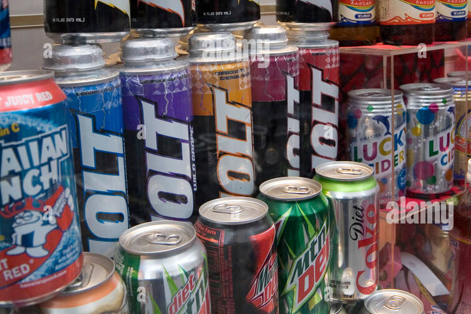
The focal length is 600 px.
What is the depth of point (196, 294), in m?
0.451
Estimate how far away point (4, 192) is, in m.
0.398
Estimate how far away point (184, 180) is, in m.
0.543
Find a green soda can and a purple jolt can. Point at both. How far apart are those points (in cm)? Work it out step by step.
Green soda can: pixel (301, 247), depth ~ 51.4 cm
Purple jolt can: pixel (158, 131), depth ~ 52.7 cm
Offset across the image ~ 15.8 cm
Depth offset = 52.7 - 51.4 = 1.3 cm
Distance = sqrt(offset across the image**2 + depth offset**2) = sqrt(15.8**2 + 1.3**2) = 15.9 cm
